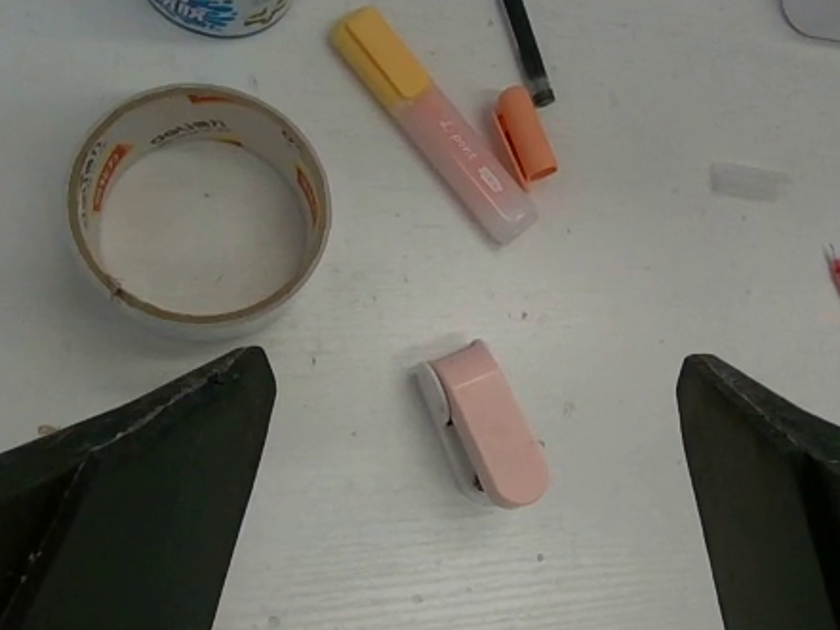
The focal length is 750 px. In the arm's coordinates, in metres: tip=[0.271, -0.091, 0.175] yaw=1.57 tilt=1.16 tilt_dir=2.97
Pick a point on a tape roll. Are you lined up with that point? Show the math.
Tape roll: pixel (200, 210)
Where the gripper would land, going straight down: (336, 418)
Error right in the picture ≈ -0.058 m
Error up in the picture ≈ 0.078 m
Picture right, in the arm's axes = (cos(yaw), sin(yaw)) = (cos(1.57), sin(1.57)) = (0.001, 1.000)
Picture up, in the arm's axes = (-sin(yaw), cos(yaw)) = (-1.000, 0.001)
Move = error right · picture right + error up · picture up = -0.058 · (0.001, 1.000) + 0.078 · (-1.000, 0.001) = (-0.078, -0.058) m
Goal = tip + move = (0.271, -0.091) + (-0.078, -0.058) = (0.193, -0.149) m
Length of the move = √((-0.078)² + (-0.058)²) = 0.097 m
Lined up (within 0.02 m)? 0.097 ≥ 0.02, so no
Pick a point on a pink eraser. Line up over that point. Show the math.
Pink eraser: pixel (490, 423)
Where the gripper would land, going straight down: (336, 418)
Error right in the picture ≈ 0.050 m
Error up in the picture ≈ -0.003 m
Picture right, in the arm's axes = (cos(yaw), sin(yaw)) = (cos(1.57), sin(1.57)) = (0.001, 1.000)
Picture up, in the arm's axes = (-sin(yaw), cos(yaw)) = (-1.000, 0.001)
Move = error right · picture right + error up · picture up = 0.050 · (0.001, 1.000) + (-0.003) · (-1.000, 0.001) = (0.003, 0.050) m
Goal = tip + move = (0.271, -0.091) + (0.003, 0.050) = (0.274, -0.041) m
Length of the move = √(0.003² + 0.050²) = 0.050 m
Lined up already (within 0.02 m)? 0.050 ≥ 0.02, so no
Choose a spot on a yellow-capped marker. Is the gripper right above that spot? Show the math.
Yellow-capped marker: pixel (431, 122)
Where the gripper would land, going straight down: (336, 418)
Error right in the picture ≈ 0.029 m
Error up in the picture ≈ 0.122 m
Picture right, in the arm's axes = (cos(yaw), sin(yaw)) = (cos(1.57), sin(1.57)) = (0.001, 1.000)
Picture up, in the arm's axes = (-sin(yaw), cos(yaw)) = (-1.000, 0.001)
Move = error right · picture right + error up · picture up = 0.029 · (0.001, 1.000) + 0.122 · (-1.000, 0.001) = (-0.122, 0.029) m
Goal = tip + move = (0.271, -0.091) + (-0.122, 0.029) = (0.149, -0.062) m
Length of the move = √((-0.122)² + 0.029²) = 0.125 m
Lined up (within 0.02 m)? 0.125 ≥ 0.02, so no
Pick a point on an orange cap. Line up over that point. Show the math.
Orange cap: pixel (526, 134)
Where the gripper would land, going straight down: (336, 418)
Error right in the picture ≈ 0.070 m
Error up in the picture ≈ 0.121 m
Picture right, in the arm's axes = (cos(yaw), sin(yaw)) = (cos(1.57), sin(1.57)) = (0.001, 1.000)
Picture up, in the arm's axes = (-sin(yaw), cos(yaw)) = (-1.000, 0.001)
Move = error right · picture right + error up · picture up = 0.070 · (0.001, 1.000) + 0.121 · (-1.000, 0.001) = (-0.121, 0.070) m
Goal = tip + move = (0.271, -0.091) + (-0.121, 0.070) = (0.150, -0.021) m
Length of the move = √((-0.121)² + 0.070²) = 0.140 m
Lined up already (within 0.02 m)? 0.140 ≥ 0.02, so no
